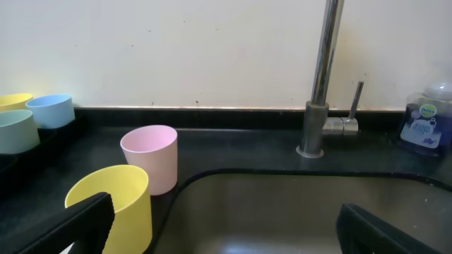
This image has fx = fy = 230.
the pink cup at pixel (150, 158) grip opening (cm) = 7
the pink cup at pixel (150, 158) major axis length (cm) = 10
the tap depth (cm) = 36
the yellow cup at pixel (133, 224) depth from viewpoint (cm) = 22
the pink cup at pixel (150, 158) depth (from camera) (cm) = 30
